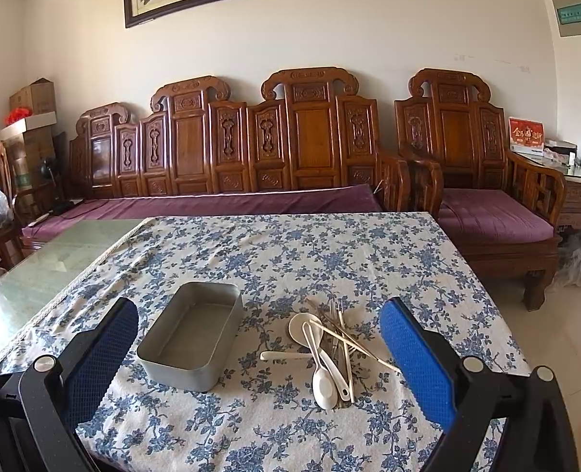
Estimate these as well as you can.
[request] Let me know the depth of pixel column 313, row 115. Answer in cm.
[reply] It's about 148 centimetres away.
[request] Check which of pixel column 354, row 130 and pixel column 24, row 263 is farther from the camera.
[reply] It's pixel column 354, row 130.
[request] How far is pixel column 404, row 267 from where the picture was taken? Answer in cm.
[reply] That's 64 centimetres.
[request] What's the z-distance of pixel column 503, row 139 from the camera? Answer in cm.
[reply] 133 centimetres or so.
